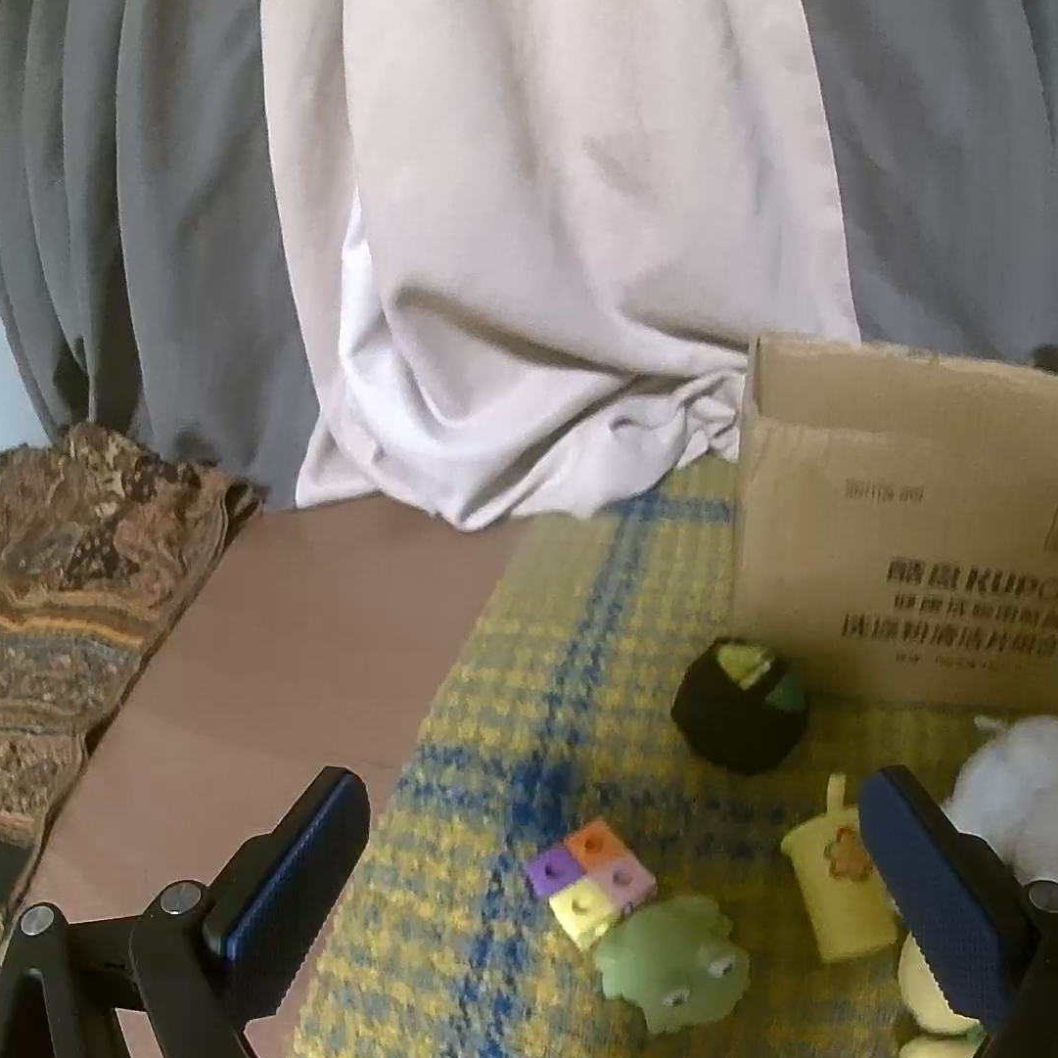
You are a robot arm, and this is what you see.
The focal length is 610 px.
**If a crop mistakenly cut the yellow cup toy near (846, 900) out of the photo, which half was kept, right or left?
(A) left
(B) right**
A

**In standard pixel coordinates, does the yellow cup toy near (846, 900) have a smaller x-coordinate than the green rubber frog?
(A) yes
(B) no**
B

